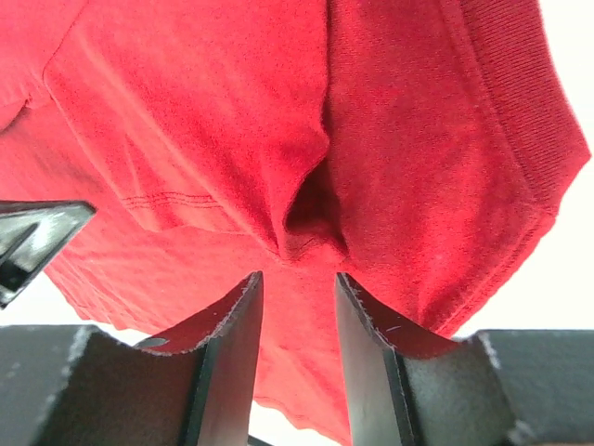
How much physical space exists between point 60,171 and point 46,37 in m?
0.13

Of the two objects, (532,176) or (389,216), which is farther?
(389,216)

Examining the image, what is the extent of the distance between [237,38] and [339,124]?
56 millimetres

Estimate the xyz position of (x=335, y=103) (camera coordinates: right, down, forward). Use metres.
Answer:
(0.015, -0.052, 0.155)

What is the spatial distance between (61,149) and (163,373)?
0.990 feet

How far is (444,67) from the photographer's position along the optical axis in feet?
0.38

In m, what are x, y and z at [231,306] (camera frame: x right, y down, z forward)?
(-0.020, 0.023, 0.105)

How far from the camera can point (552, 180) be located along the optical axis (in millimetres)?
115

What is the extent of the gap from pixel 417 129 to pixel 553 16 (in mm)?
52

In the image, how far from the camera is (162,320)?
0.34 meters

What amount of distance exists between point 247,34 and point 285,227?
8.4 cm

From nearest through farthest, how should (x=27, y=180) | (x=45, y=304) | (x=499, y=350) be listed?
(x=499, y=350), (x=27, y=180), (x=45, y=304)

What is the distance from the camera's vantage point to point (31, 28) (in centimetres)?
21.1

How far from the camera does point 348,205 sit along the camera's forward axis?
17.4 centimetres

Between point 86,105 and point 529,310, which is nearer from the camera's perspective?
point 529,310

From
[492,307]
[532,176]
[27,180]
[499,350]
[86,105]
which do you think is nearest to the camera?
[499,350]

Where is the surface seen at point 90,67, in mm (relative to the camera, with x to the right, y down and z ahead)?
(-126, -94, 214)

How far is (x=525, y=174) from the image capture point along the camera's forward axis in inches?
4.65

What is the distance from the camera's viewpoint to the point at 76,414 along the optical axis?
0.04m

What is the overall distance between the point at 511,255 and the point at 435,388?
0.340ft

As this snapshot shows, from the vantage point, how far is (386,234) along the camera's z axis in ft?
0.55

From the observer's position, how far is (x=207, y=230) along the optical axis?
25.2cm
